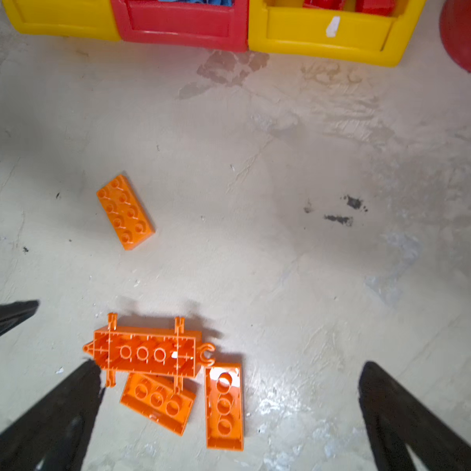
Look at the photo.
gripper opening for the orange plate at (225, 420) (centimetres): 3.2
